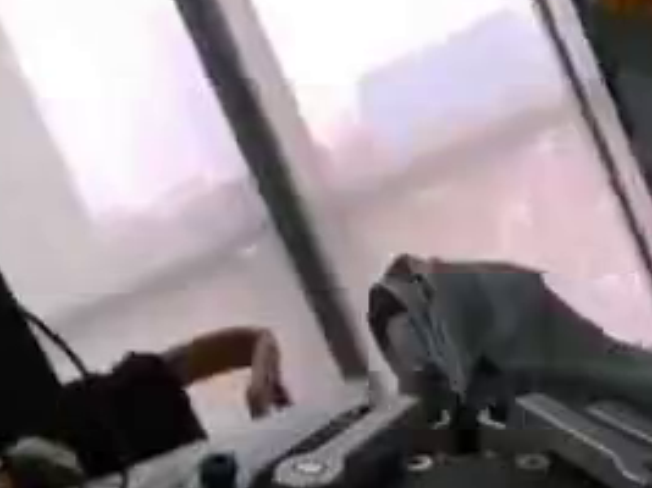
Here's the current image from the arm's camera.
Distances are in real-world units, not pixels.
The spot at pixel x=220, y=289 and the spot at pixel x=557, y=71: distance?
=> 3.0 feet
Okay, the spot at pixel x=84, y=6 versus the spot at pixel x=557, y=71: which one's closer to the camera?
=> the spot at pixel x=557, y=71
The spot at pixel x=526, y=135 and the spot at pixel x=84, y=6: distance?
=> 3.5 feet
Camera distance of the spot at pixel x=25, y=69?
=> 6.4 feet
The spot at pixel x=526, y=135 or the spot at pixel x=323, y=372: which one is farther away from the camera?
=> the spot at pixel x=323, y=372
What's the camera depth reading for the spot at pixel x=284, y=79?
=> 5.9 feet
Check whether the distance from the camera to the spot at pixel x=220, y=289 is below 10 feet. (Y/N)
=> Y
